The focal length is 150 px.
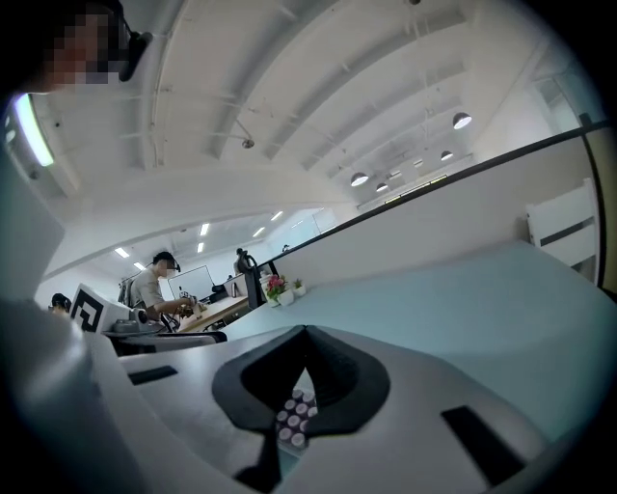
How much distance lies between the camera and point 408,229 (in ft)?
1.536

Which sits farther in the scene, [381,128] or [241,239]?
[241,239]

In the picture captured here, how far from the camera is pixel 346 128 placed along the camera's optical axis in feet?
11.022

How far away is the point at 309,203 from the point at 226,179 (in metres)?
2.537

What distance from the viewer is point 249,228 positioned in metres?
5.414

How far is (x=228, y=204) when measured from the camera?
103.60 inches

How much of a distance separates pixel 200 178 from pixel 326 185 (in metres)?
4.309

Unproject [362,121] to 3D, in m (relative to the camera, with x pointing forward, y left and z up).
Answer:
(3.042, -1.495, 3.573)

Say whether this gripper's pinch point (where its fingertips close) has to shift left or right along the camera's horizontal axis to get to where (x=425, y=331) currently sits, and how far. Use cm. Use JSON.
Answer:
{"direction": "right", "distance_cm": 23.9}

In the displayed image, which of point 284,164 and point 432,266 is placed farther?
point 284,164

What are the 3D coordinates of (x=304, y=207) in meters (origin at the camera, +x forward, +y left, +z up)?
(4.321, 0.102, 1.329)

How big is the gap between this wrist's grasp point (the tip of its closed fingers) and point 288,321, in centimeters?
47.3

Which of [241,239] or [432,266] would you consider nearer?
[432,266]

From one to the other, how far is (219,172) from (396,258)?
11.244ft

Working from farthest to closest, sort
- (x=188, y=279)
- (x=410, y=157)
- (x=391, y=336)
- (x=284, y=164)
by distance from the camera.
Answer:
(x=410, y=157)
(x=284, y=164)
(x=188, y=279)
(x=391, y=336)

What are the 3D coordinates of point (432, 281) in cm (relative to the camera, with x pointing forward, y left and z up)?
(34.8, -37.2, -8.9)

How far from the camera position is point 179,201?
6.461 ft

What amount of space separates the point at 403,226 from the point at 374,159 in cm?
650.9

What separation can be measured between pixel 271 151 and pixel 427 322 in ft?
14.161

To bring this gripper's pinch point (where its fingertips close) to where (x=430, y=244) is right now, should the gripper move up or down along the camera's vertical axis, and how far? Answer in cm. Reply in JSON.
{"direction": "up", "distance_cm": 7.7}

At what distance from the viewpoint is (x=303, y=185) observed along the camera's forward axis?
171.67 inches

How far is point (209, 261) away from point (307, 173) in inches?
209.39

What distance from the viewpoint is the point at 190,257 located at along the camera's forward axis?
5.020 meters

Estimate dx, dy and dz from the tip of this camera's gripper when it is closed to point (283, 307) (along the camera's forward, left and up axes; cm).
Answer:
(57.7, 10.9, -22.4)

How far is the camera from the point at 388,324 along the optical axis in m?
0.292

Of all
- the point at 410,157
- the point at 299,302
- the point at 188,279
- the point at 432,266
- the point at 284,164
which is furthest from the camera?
the point at 410,157

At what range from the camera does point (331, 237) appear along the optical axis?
702mm
